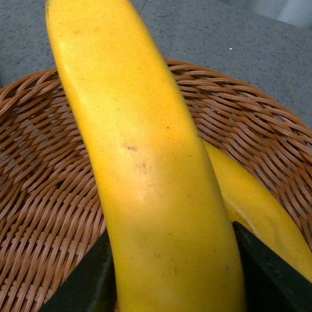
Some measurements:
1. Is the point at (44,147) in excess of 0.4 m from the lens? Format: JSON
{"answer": false}
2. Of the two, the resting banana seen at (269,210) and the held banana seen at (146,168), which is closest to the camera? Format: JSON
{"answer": "held banana"}
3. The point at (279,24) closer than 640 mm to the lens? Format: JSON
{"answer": true}
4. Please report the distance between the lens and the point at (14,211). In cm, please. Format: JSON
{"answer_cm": 17.9}
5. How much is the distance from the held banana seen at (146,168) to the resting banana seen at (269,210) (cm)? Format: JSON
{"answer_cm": 11.4}
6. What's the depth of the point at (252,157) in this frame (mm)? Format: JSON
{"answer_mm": 195}
